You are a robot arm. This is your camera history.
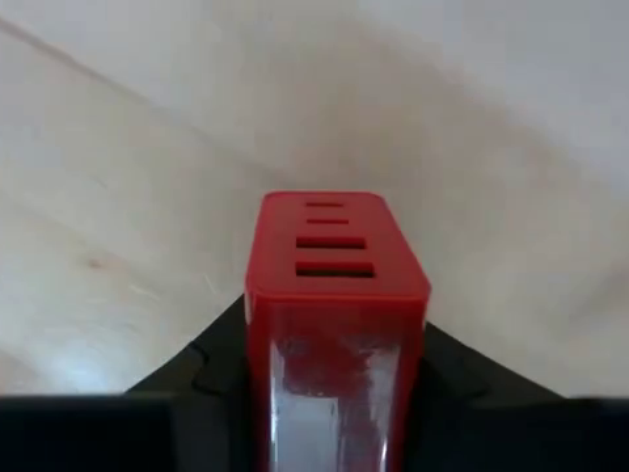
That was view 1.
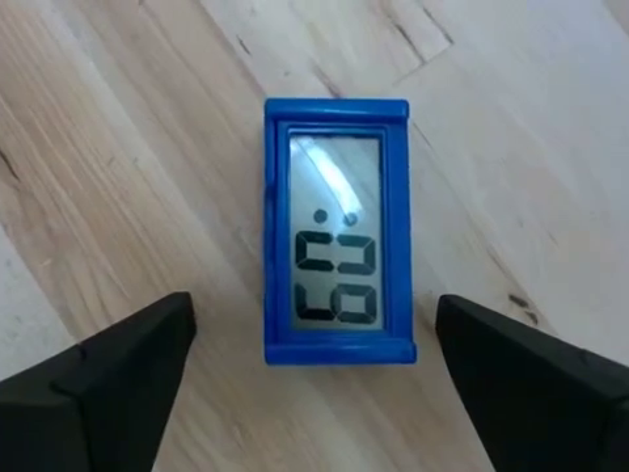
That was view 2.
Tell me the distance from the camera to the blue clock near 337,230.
9.1cm.

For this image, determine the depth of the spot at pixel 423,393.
10.8cm.

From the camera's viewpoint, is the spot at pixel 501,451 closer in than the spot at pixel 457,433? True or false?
True.

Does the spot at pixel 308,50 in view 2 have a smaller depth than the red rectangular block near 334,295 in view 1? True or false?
False.

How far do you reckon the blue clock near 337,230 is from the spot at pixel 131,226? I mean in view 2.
5.1cm.

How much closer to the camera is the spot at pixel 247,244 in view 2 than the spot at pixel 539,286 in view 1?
2.1cm.

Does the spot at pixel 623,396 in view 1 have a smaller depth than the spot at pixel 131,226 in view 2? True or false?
False.

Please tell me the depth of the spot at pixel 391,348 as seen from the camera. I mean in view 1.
6.9cm.

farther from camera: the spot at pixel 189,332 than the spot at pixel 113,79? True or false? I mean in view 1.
True.

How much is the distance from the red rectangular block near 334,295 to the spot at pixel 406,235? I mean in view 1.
5.9cm.

